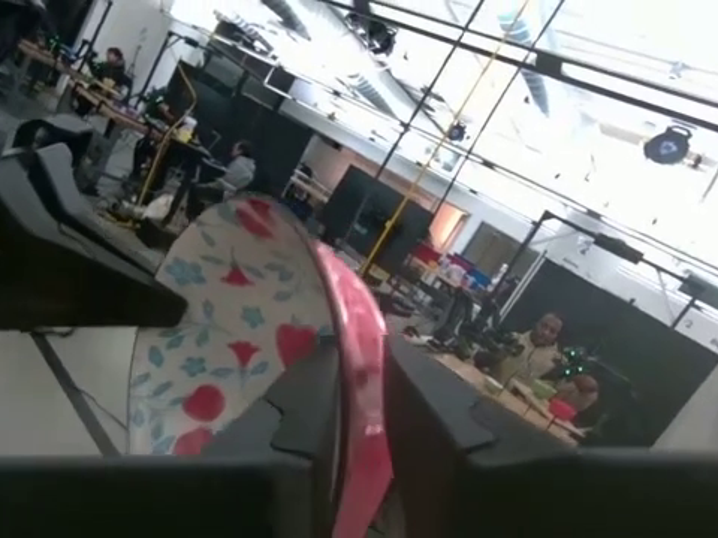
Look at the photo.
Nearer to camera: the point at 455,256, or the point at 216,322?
the point at 216,322
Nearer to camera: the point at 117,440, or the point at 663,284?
the point at 117,440
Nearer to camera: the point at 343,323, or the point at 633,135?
the point at 343,323
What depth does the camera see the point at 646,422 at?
4.02 m
